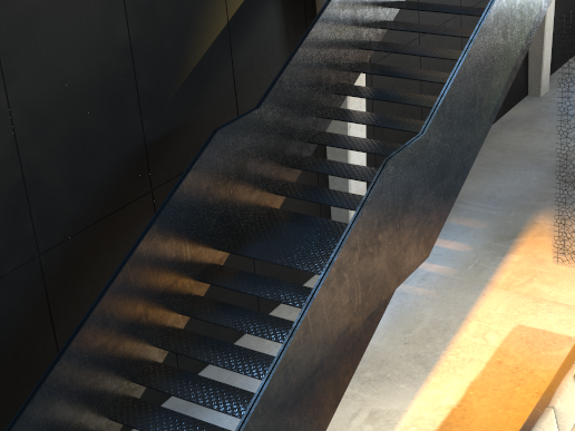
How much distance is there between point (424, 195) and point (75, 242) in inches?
121

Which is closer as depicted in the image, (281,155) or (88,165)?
(88,165)

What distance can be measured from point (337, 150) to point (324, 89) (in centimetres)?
196

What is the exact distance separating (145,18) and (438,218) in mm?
3229

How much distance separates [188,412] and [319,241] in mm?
2404

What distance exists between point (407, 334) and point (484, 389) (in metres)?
1.30

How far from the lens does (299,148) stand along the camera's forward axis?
9882 mm

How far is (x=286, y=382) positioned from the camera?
7.11 meters

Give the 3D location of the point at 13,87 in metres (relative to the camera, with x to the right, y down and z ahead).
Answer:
(-2.14, -1.02, 7.93)

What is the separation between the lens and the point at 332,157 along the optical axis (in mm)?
12036

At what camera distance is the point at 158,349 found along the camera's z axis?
8.64m

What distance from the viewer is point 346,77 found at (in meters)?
10.4

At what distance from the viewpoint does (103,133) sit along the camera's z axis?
8832mm

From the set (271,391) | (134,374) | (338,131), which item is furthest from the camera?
(338,131)

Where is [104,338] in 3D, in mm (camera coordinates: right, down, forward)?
(-1434, 958, 8044)

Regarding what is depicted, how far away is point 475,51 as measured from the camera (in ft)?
29.0

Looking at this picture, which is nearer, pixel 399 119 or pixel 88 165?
pixel 88 165

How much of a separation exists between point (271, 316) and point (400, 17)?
5.91m

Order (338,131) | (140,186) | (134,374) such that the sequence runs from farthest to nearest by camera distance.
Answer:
(338,131)
(140,186)
(134,374)

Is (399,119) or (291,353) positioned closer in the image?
(291,353)

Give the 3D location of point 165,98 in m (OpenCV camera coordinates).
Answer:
(-1.15, -1.12, 9.42)

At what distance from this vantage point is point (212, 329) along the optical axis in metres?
10.8

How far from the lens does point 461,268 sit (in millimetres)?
12178
